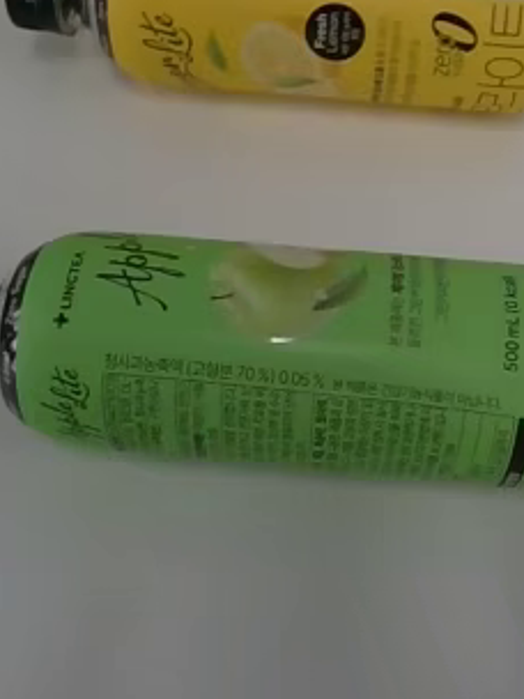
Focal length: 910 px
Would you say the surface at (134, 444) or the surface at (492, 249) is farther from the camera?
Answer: The surface at (492, 249)
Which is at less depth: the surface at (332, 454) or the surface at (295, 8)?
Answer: The surface at (332, 454)
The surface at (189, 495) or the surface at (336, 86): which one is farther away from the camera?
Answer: The surface at (336, 86)
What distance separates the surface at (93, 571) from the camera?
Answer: Approx. 26.7 centimetres
